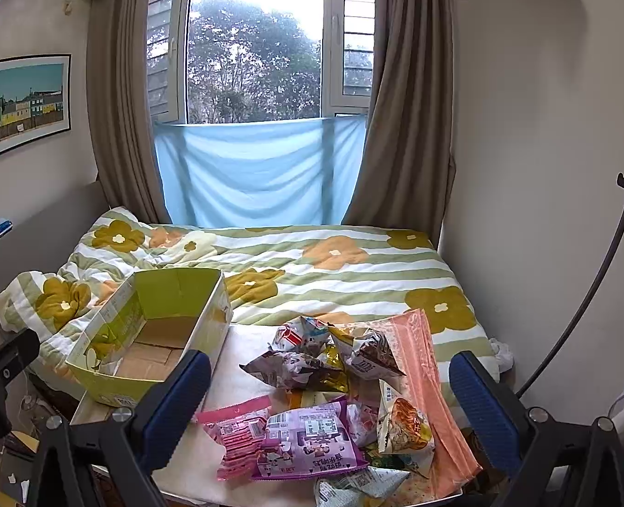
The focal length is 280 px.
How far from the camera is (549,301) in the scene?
2.186 feet

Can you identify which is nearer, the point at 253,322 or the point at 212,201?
the point at 253,322

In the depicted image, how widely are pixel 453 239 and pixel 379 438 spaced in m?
1.365

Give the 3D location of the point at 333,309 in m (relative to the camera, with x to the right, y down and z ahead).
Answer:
(0.074, 0.193, 0.963)

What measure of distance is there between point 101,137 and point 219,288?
5.585 feet

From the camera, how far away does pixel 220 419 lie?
324 mm

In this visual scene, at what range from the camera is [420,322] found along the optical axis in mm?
577

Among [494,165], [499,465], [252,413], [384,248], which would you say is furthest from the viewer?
[384,248]

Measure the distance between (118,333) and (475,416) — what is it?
65.3cm

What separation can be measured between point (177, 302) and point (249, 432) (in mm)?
431

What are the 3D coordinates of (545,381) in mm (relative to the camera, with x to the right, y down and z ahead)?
(731, 390, 588)

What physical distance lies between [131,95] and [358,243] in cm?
167.4

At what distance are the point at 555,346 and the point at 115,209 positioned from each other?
2121 mm

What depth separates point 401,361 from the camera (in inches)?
20.63

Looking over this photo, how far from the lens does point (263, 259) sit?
1.291 meters

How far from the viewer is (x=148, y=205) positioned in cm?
166.7

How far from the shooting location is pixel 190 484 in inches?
11.13

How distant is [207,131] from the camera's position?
5.324 ft

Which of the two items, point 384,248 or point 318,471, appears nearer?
point 318,471

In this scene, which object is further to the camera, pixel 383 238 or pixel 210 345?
pixel 383 238

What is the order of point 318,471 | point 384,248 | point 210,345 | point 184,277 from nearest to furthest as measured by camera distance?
point 318,471 < point 210,345 < point 184,277 < point 384,248

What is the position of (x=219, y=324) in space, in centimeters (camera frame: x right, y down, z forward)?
(-18.8, 14.0, 53.5)

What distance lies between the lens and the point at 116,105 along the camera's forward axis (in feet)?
4.294
